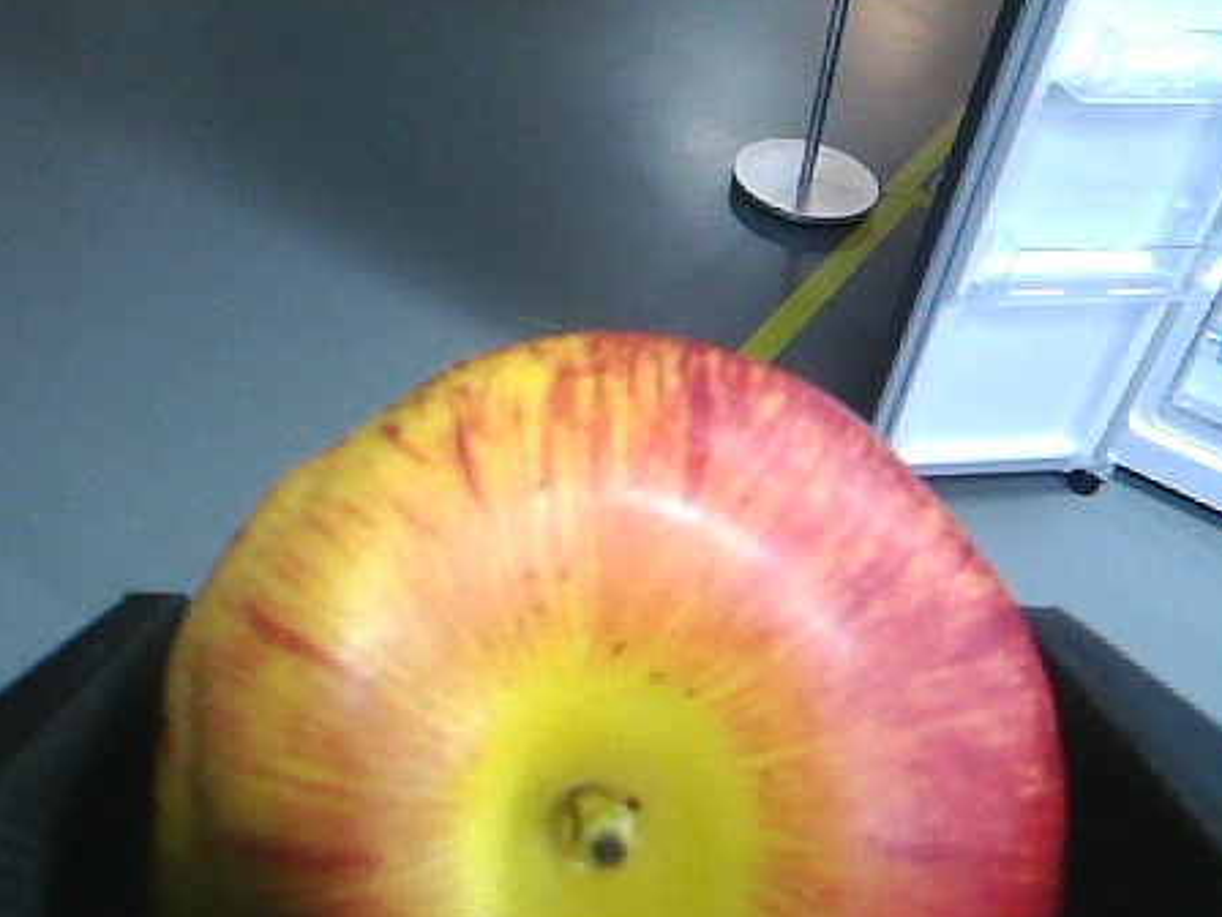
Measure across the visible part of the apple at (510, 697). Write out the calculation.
True span ~ 6.6 cm
Edge pixels: (165, 697), (1051, 697)
Span in pixels = 1051 - 165 = 886 px
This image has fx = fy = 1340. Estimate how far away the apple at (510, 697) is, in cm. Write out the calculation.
Depth = focal length * true span / span in pixels = 1340 * 6.6 / 886 = 10.0 cm
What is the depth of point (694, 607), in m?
0.096
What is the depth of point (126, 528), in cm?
164.6
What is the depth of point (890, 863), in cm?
9.3
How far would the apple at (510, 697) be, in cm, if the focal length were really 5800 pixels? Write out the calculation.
Depth = focal length * true span / span in pixels = 5800 * 6.6 / 886 = 43.2 cm
